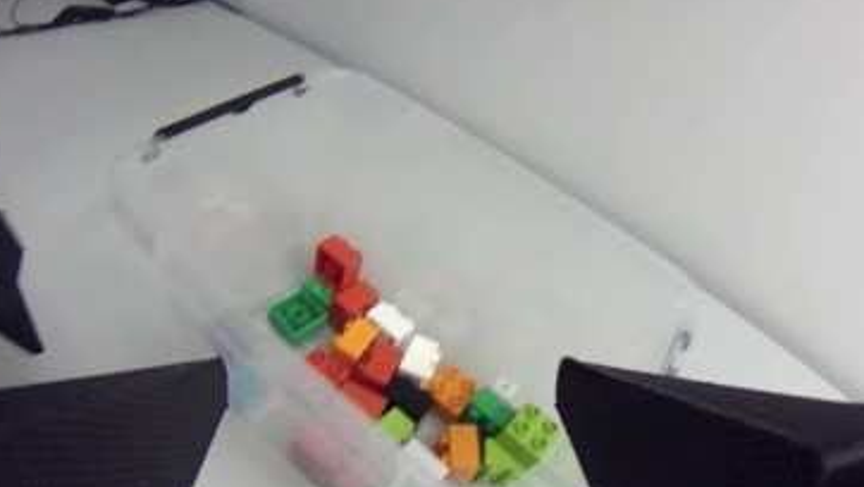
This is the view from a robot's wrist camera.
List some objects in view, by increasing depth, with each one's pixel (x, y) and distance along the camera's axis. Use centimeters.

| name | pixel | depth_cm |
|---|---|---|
| green toy brick | [531, 433] | 32.3 |
| green toy brick | [500, 466] | 32.3 |
| orange toy brick | [459, 447] | 32.8 |
| orange toy brick | [368, 402] | 34.1 |
| green toy brick | [485, 409] | 35.3 |
| orange toy brick | [378, 366] | 36.3 |
| orange toy brick | [452, 390] | 37.0 |
| white toy brick | [421, 356] | 37.5 |
| orange toy brick | [359, 335] | 37.8 |
| white toy brick | [387, 318] | 39.4 |
| green toy brick | [299, 316] | 39.9 |
| orange toy brick | [337, 263] | 40.1 |
| orange toy brick | [359, 299] | 40.1 |

